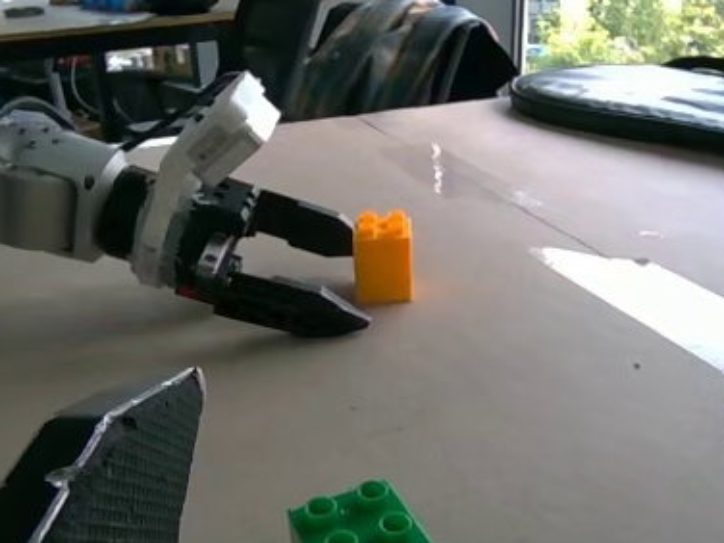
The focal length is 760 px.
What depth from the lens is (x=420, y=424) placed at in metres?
0.30

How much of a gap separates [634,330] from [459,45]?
76.2cm

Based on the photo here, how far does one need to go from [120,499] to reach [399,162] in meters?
0.59

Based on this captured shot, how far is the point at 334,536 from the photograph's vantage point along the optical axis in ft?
0.66

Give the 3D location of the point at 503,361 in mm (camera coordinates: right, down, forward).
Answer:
(65, 41, 346)

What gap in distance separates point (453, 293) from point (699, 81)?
55.5 cm

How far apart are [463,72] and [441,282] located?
2.352ft

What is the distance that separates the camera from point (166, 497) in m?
0.09

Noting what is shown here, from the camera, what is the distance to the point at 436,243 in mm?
477

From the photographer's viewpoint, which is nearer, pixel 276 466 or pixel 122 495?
pixel 122 495

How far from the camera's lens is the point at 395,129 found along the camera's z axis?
0.76 meters

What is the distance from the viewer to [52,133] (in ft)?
1.25

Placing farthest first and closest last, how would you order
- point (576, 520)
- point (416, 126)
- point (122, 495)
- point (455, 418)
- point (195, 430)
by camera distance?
point (416, 126) → point (455, 418) → point (576, 520) → point (195, 430) → point (122, 495)

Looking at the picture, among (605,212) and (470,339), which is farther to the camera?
(605,212)

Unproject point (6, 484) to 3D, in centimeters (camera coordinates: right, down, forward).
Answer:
(-3.2, 1.9, 6.9)

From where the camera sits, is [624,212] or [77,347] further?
[624,212]

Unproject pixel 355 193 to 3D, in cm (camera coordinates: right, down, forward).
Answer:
(-0.5, -5.9, 58.2)

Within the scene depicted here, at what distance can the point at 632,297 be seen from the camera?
396 mm

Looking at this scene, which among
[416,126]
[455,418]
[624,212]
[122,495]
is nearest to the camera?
[122,495]

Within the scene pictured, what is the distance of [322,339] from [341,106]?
0.81m

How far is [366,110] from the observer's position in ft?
3.57

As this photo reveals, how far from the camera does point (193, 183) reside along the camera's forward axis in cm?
35.7

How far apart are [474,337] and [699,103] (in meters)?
0.49
